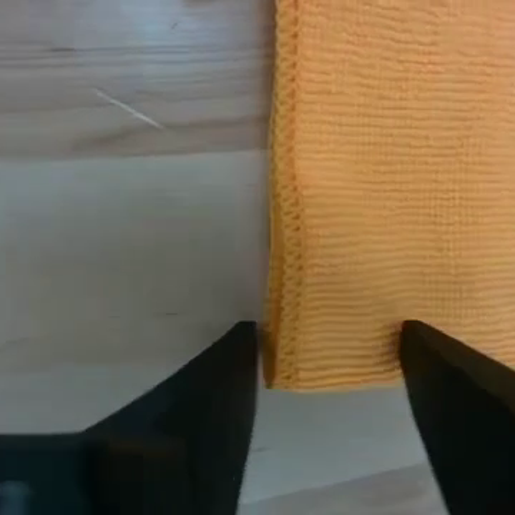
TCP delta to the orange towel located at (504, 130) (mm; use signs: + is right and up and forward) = [+41, +47, +16]
